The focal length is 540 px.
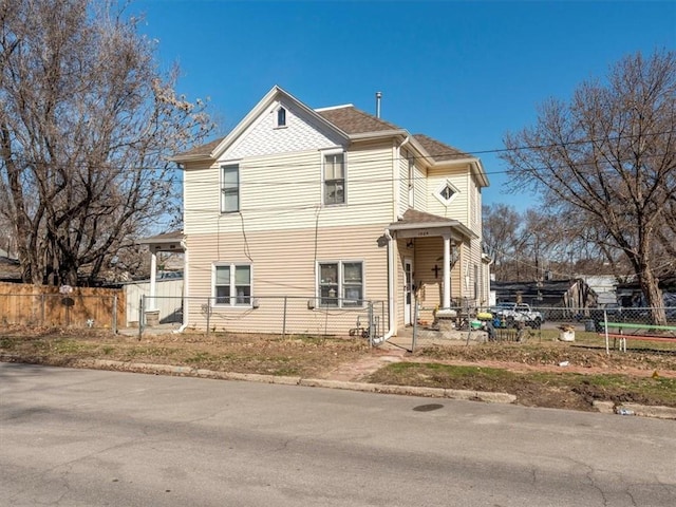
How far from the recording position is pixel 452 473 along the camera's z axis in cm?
519

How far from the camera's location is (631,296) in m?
39.8

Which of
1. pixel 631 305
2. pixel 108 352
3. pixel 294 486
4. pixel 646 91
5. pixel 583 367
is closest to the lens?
pixel 294 486

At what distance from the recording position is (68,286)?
23031 millimetres

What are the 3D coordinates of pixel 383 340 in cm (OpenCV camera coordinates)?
(131, 248, 1545)

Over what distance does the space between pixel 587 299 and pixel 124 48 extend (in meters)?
38.1

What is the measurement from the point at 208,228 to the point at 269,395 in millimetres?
10853

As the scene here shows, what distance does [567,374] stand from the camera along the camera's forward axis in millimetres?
10203

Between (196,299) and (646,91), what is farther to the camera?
(646,91)

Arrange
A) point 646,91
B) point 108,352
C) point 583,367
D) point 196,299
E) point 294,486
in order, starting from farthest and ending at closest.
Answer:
point 646,91
point 196,299
point 108,352
point 583,367
point 294,486

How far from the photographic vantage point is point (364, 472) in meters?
5.20

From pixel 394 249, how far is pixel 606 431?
33.1 feet

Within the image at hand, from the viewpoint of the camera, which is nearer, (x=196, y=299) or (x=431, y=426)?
(x=431, y=426)

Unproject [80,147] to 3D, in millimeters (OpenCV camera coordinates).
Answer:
(-10352, -4273, 21828)

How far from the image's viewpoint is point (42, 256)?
25.3m

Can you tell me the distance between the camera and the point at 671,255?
2830 centimetres

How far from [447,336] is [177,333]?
28.2 feet

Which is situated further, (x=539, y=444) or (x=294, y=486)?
(x=539, y=444)

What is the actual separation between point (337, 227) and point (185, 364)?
7082 millimetres

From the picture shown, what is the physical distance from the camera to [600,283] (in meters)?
61.1

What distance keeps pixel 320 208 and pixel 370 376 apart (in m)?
8.08

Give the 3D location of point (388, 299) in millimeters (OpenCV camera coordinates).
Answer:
(1522, 1394, 16453)

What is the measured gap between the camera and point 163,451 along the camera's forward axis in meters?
5.84
